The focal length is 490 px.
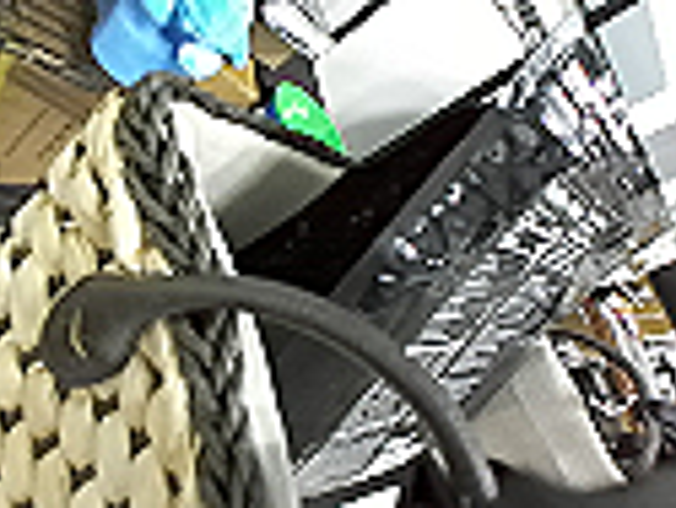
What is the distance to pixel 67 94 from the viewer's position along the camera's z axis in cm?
71.8

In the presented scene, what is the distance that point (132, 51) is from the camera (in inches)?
24.10

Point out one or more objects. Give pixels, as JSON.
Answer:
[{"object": "basket", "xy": [83, 353]}, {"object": "dark curved handle", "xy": [267, 299]}]

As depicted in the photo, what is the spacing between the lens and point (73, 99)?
731 millimetres

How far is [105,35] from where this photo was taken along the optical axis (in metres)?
0.607

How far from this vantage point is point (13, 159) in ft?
2.660

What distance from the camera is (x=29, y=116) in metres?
0.731

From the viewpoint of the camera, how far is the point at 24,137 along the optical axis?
0.770 m
